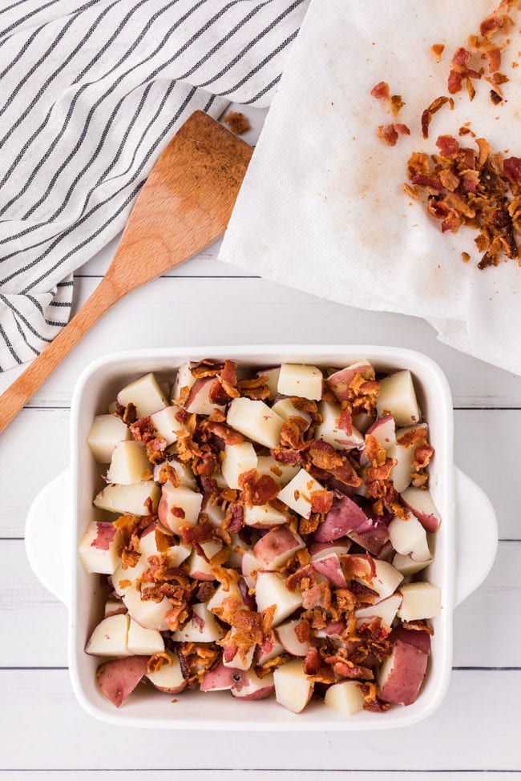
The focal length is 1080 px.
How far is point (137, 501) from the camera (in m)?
0.66
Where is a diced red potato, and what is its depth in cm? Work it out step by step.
Pixel: (402, 674)
Edge pixels: (392, 702), (412, 646)
Span in pixels = sqrt((412 - 392)^2 + (702 - 646)^2) = 59 px
Physical span ≈ 3.6 cm
Distance from the camera = focal length * physical span / span in pixels = 1080 * 3.6 / 59 = 65.9 cm
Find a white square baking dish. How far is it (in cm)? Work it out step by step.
Pixel: (221, 707)
Edge pixels: (29, 557), (494, 528)
Span in pixels = sqrt((494 - 29)^2 + (557 - 528)^2) = 466 px
Physical span ≈ 28.0 cm
Distance from the camera = focal length * physical span / span in pixels = 1080 * 28.0 / 466 = 64.9 cm
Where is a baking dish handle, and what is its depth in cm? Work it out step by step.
Pixel: (473, 536)
Edge pixels: (462, 601), (470, 478)
Span in pixels = sqrt((470 - 462)^2 + (601 - 478)^2) = 123 px
Physical span ≈ 7.4 cm
Distance from the camera = focal length * physical span / span in pixels = 1080 * 7.4 / 123 = 65.0 cm
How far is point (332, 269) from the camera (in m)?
0.69
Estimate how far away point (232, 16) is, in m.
0.69
